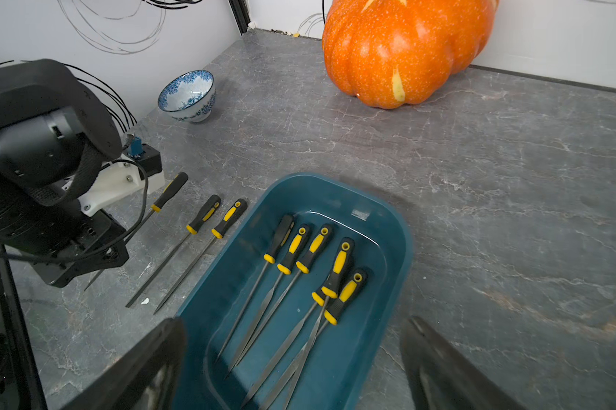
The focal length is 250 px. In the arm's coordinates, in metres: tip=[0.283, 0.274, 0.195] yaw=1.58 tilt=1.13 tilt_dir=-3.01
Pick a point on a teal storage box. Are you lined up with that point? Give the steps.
Teal storage box: at (393, 244)
Where the gripper would land if lowered vertically: (341, 365)
Gap right in the picture ≈ 0.068 m
Gap up in the picture ≈ 0.095 m
Picture right, in the arm's axes = (cos(yaw), sin(yaw)) = (cos(1.58), sin(1.58)) = (-0.009, 1.000)
Picture up, in the arm's axes = (-sin(yaw), cos(yaw)) = (-1.000, -0.009)
Move = gap right × picture right + gap up × picture up = 0.068 × (-0.009, 1.000) + 0.095 × (-1.000, -0.009) = (-0.096, 0.067) m
Goal = tip + move = (0.283, 0.274) + (-0.096, 0.067) = (0.187, 0.341) m
Length of the move = √((-0.096)² + 0.067²) = 0.117 m
Lined up (within 0.02 m)? 0.117 ≥ 0.02, so no
